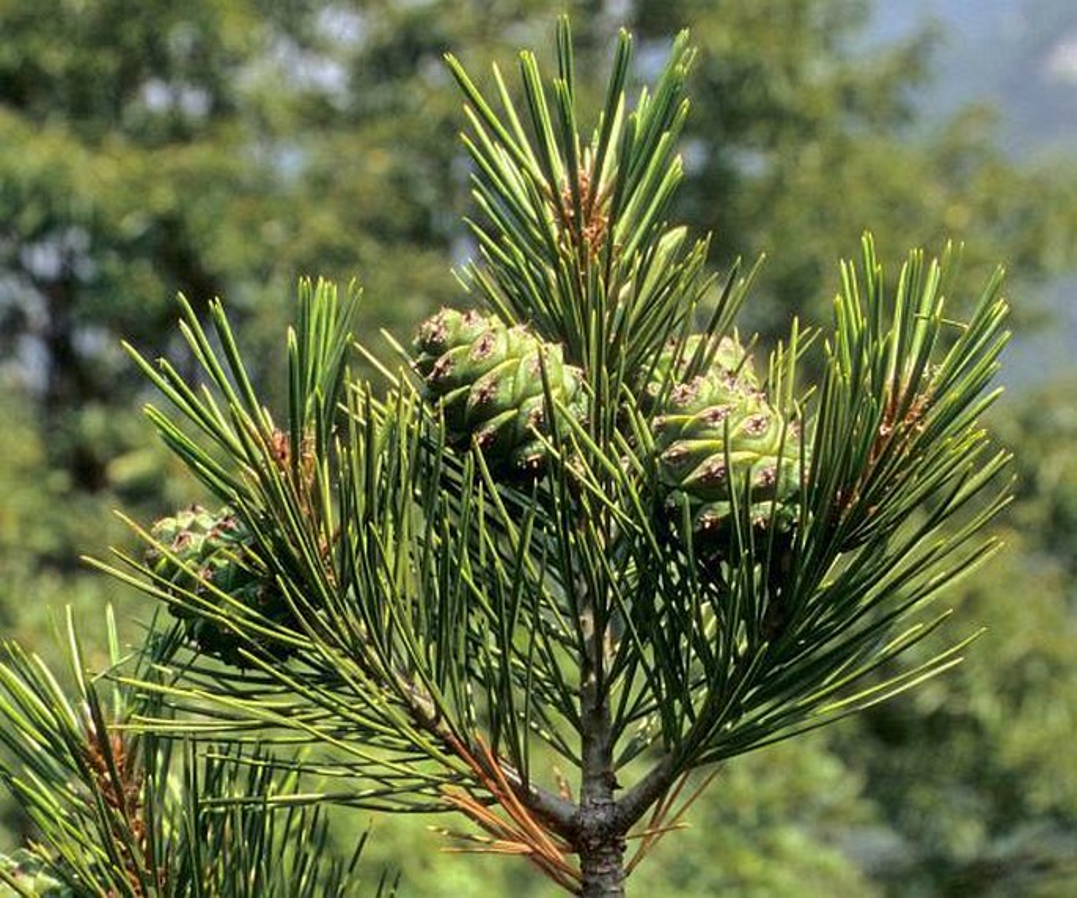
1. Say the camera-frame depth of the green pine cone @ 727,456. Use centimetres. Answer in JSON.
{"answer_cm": 74.6}
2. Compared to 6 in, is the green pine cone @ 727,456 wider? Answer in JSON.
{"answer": false}
